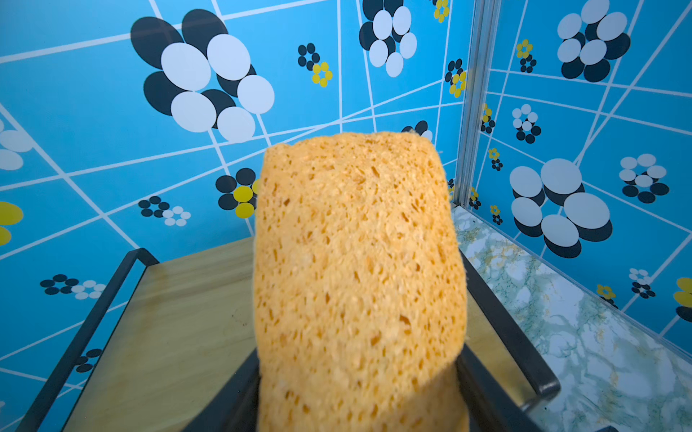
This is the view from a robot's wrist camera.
Is it the case that the tan sponge @ (356, 262) is closer to the camera than point (240, 187)?
a) No b) Yes

b)

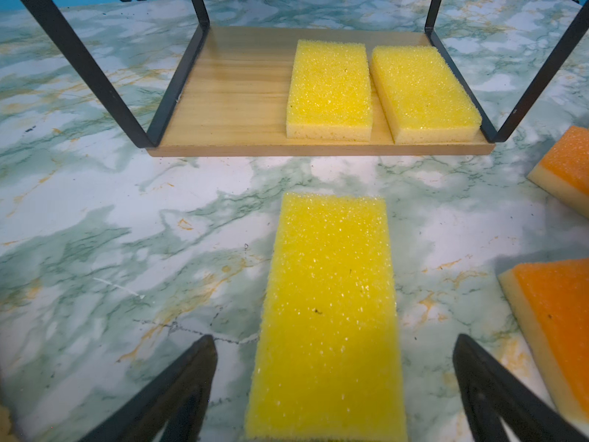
Is it the case that point (513, 221) is closer to the camera than the bottom board @ (232, 96)?
a) Yes b) No

a)

